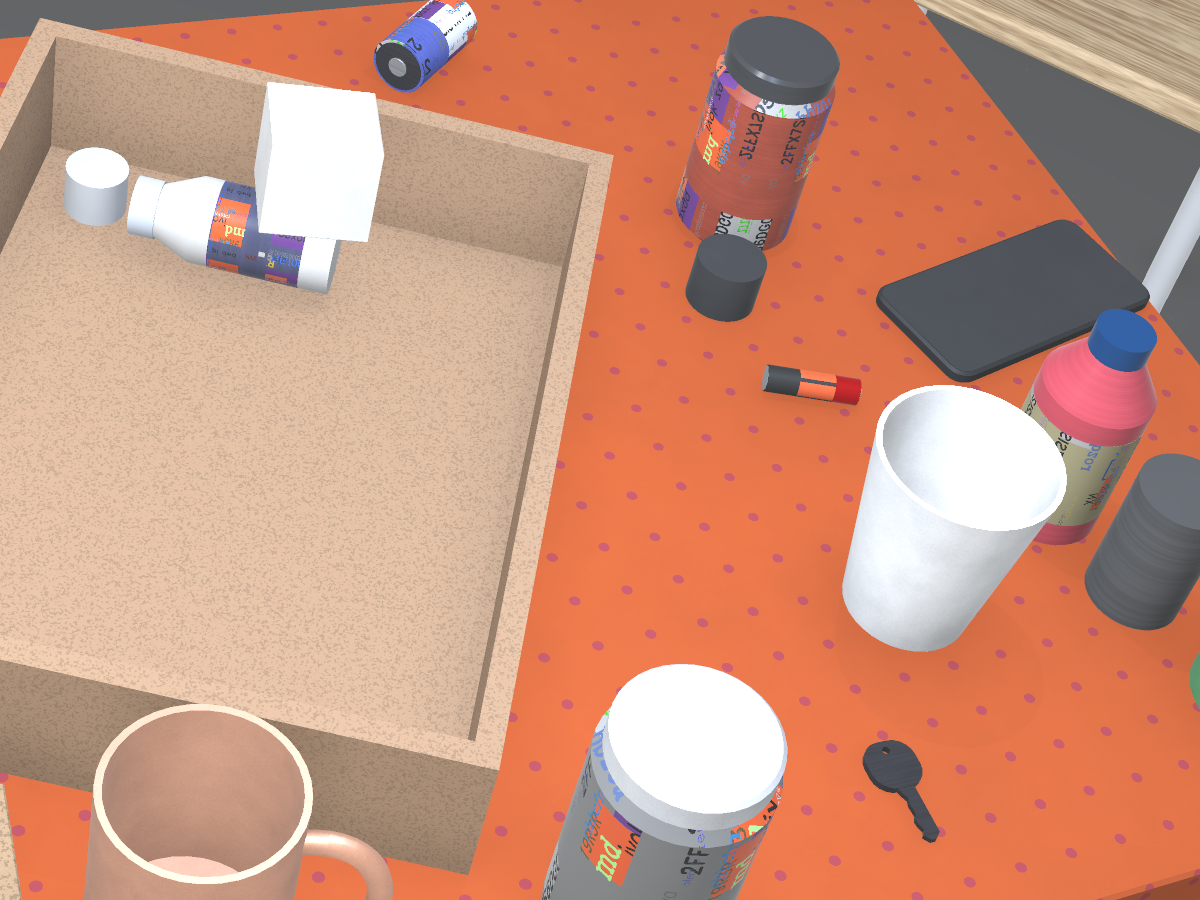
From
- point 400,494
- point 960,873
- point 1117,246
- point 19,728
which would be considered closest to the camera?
point 19,728

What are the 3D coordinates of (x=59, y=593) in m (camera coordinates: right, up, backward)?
(-0.238, -0.063, -1.035)

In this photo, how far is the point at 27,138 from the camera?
1.173 meters

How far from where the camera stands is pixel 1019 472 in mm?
1102

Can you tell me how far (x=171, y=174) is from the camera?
4.067ft

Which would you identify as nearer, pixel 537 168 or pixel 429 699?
pixel 429 699

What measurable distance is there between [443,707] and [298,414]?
7.25 inches

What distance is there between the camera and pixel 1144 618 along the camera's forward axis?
3.781 feet

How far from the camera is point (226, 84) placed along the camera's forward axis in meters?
1.194

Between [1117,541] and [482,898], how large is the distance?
0.371m

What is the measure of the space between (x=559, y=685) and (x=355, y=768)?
0.483ft

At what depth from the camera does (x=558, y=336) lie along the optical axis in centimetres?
110.8

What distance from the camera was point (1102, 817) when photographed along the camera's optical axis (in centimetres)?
107.2

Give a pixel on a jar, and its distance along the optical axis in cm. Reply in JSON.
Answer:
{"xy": [672, 791], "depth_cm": 87.1}

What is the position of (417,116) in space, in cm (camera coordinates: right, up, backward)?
(-9.3, 17.1, -120.0)

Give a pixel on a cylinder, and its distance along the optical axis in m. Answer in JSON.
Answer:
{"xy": [96, 186], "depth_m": 1.184}

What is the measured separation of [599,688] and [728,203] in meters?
0.321

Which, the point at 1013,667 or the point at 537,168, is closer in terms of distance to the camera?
the point at 1013,667

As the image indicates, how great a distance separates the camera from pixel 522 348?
1.203 m
